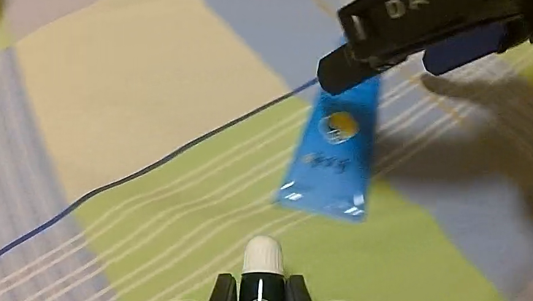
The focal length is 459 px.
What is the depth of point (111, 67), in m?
0.287
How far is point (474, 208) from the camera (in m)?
0.223
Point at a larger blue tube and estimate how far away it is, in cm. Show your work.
Location: (335, 157)
Endpoints: (299, 140), (373, 150)
Span in the image = sqrt((373 - 299)^2 + (150 - 140)^2) = 75 px
Physical span ≈ 3.9 cm
Depth = focal length * physical span / span in the image = 459 * 3.9 / 75 = 23.9 cm
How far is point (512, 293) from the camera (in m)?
0.195
